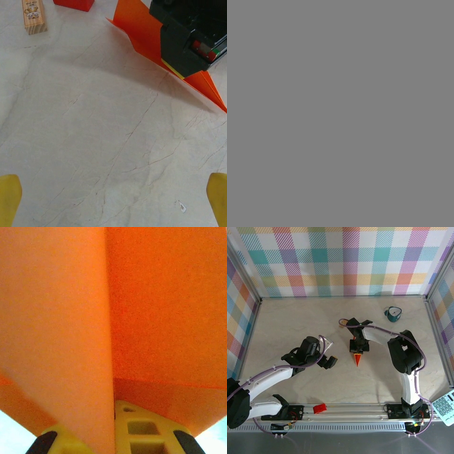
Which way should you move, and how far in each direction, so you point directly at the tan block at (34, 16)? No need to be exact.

left: 4 in, up: 3 in

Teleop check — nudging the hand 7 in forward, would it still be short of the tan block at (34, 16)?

yes

